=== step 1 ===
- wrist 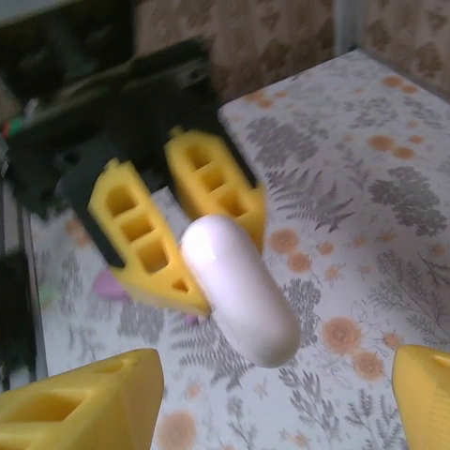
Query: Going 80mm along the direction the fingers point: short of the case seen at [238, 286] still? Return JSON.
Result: {"answer": false}
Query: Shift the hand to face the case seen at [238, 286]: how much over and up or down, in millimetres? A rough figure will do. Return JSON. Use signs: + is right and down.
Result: {"right_mm": -12, "down_mm": -3}
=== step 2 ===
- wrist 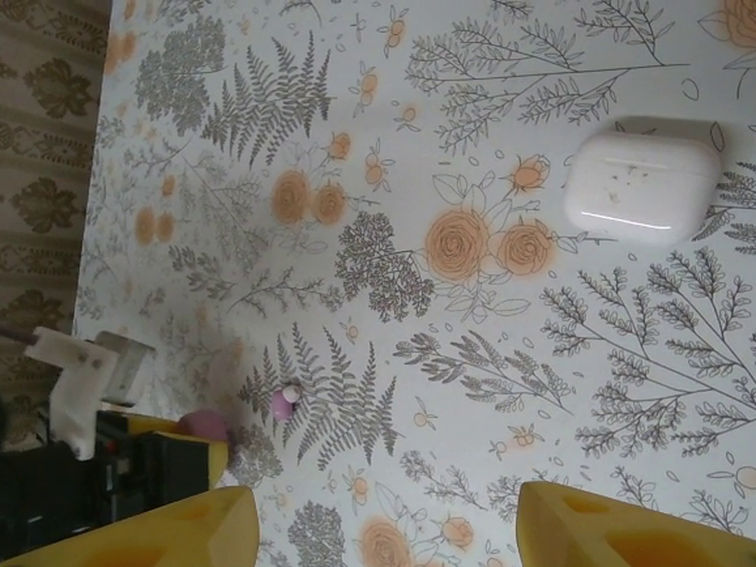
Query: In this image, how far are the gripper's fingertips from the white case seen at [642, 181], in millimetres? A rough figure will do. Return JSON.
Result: {"answer_mm": 184}
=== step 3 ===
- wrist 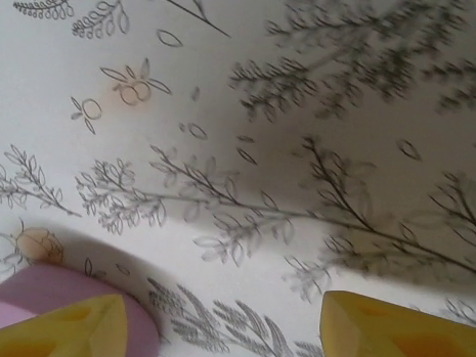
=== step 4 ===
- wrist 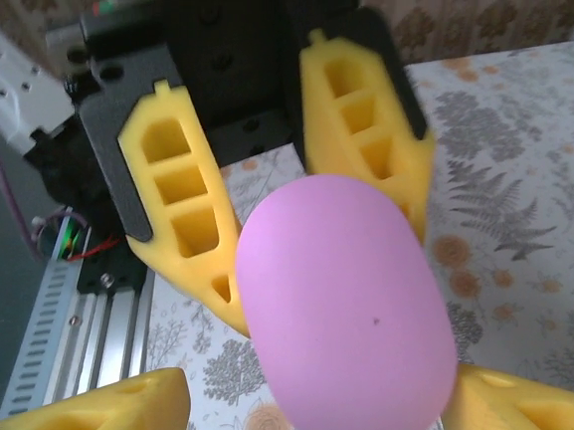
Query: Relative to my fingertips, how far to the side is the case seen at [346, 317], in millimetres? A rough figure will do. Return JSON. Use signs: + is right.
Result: {"right_mm": 6}
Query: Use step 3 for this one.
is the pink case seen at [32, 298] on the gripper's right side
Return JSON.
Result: {"answer": false}
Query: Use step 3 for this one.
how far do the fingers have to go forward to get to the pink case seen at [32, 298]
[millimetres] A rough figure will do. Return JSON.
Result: {"answer_mm": 22}
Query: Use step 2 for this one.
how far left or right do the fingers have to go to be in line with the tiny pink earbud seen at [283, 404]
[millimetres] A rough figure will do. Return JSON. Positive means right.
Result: {"right_mm": -70}
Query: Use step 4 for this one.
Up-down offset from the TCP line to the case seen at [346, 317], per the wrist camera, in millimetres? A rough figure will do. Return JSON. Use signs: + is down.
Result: {"down_mm": -27}
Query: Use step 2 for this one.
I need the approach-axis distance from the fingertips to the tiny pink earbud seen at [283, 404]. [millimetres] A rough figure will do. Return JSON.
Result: {"answer_mm": 233}
